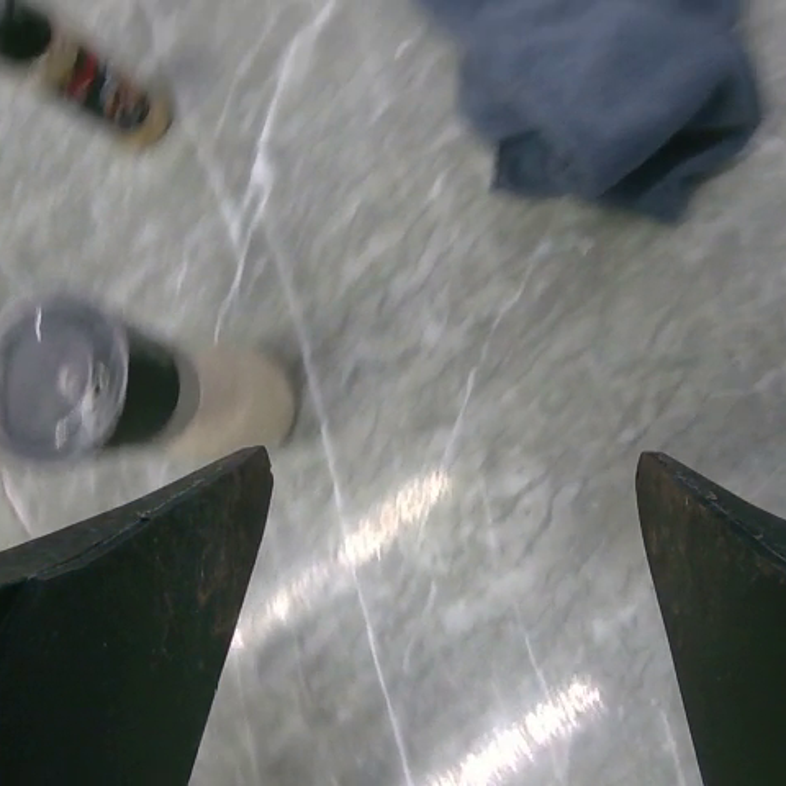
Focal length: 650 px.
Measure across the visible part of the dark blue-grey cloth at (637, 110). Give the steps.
Real size ≈ 14.1 cm
Edges: (464, 110), (760, 110)
Size in the image = 760 - 464 = 296 px
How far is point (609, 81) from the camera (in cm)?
26.4
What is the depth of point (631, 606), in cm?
29.8
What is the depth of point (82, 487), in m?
0.36
